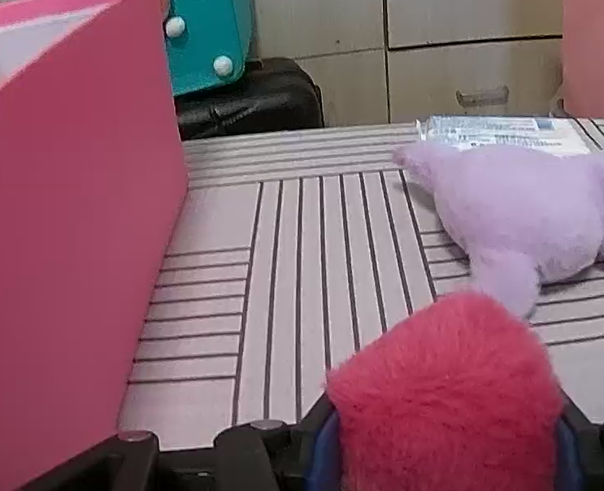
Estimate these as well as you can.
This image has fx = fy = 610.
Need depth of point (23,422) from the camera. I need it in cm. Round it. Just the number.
12

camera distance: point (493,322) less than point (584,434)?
No

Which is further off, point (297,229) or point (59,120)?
point (297,229)

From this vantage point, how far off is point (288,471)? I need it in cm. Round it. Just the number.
10

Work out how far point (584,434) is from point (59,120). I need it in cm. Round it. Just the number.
15

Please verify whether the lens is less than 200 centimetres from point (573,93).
Yes

